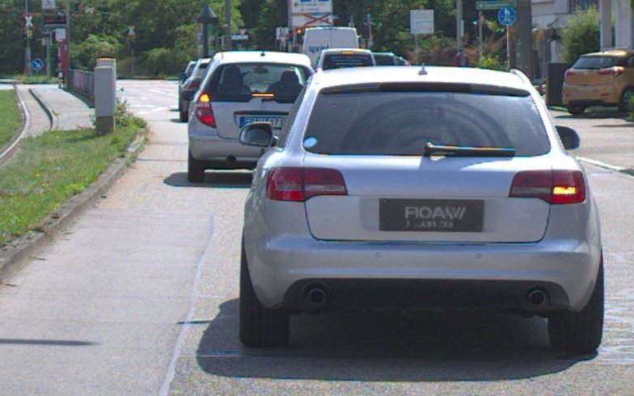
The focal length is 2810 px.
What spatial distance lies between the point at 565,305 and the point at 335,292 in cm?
108

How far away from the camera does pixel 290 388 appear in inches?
505

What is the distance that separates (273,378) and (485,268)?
44.2 inches

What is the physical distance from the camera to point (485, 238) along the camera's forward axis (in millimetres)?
13206

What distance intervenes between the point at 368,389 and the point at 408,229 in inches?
31.0

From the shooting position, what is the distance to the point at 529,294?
1325cm

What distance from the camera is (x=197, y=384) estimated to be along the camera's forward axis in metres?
13.0

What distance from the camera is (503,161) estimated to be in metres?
13.3

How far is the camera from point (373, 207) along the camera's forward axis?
43.3ft

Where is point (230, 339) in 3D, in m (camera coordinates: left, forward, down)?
(0.47, 15.10, 0.76)

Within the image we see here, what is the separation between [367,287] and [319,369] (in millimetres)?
759

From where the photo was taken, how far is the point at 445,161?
13236 millimetres

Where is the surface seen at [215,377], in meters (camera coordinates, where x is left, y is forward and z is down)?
(0.47, 13.17, 0.83)

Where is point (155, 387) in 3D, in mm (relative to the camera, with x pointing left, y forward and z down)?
(736, 12842, 856)

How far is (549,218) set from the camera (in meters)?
13.3

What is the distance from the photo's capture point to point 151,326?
15703 millimetres

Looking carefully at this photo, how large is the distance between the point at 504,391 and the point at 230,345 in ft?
7.58

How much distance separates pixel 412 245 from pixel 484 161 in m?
0.53
